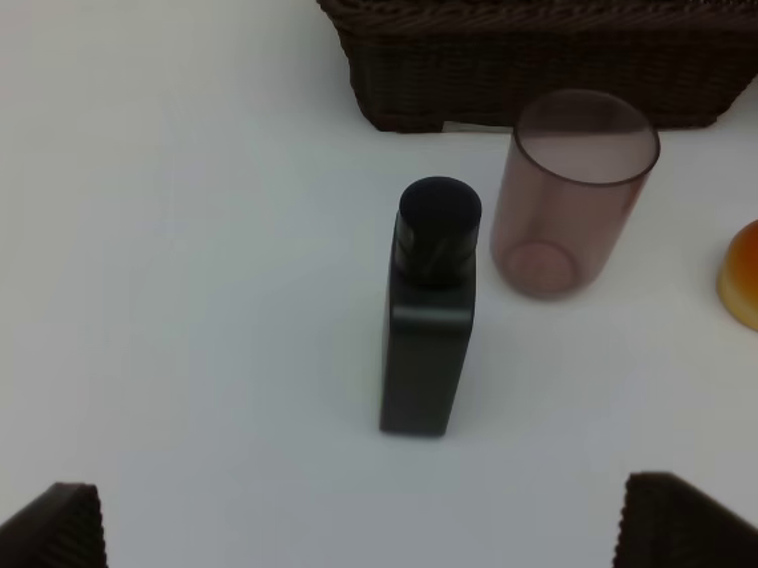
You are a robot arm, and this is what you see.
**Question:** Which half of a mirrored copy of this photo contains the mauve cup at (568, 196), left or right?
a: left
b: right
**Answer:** a

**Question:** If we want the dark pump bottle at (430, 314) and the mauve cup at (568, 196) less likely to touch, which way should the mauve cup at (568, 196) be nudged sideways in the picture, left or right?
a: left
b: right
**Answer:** b

